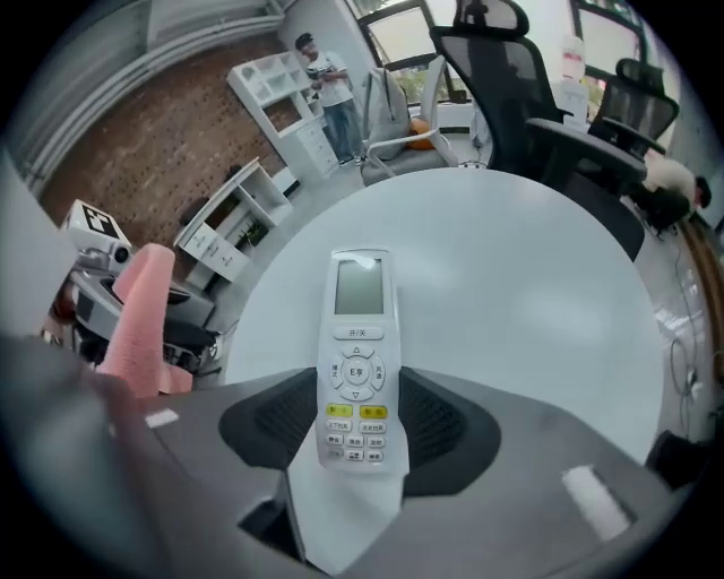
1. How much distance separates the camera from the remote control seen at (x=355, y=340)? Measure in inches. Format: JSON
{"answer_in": 4.0}
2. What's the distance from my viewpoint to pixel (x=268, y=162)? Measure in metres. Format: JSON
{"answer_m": 1.811}
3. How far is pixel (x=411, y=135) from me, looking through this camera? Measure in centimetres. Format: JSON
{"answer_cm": 66.0}
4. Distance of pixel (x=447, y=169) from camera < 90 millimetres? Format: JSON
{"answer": false}
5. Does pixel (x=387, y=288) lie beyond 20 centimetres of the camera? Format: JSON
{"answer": false}
